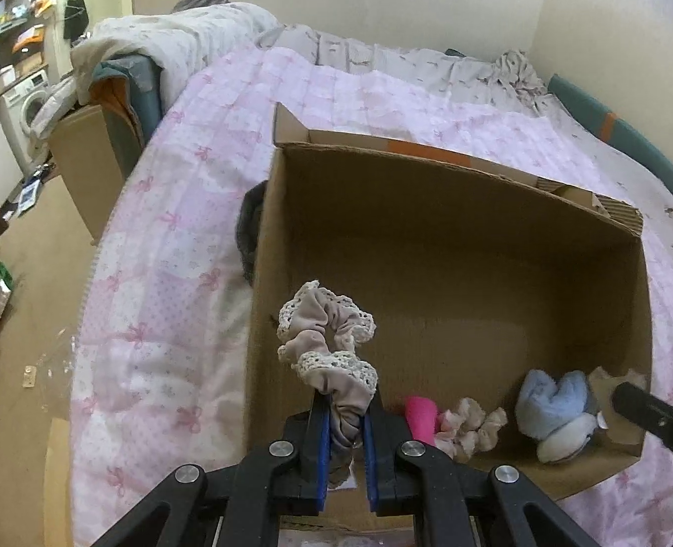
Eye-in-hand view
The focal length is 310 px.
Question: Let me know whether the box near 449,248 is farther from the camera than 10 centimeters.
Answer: yes

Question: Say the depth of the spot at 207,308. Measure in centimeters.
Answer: 25.6 centimeters

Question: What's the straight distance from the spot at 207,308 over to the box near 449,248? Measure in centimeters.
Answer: 21.6 centimeters

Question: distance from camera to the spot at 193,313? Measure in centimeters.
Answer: 25.0 centimeters

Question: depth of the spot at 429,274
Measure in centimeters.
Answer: 24.1 centimeters

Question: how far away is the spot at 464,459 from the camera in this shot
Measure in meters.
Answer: 0.176 meters

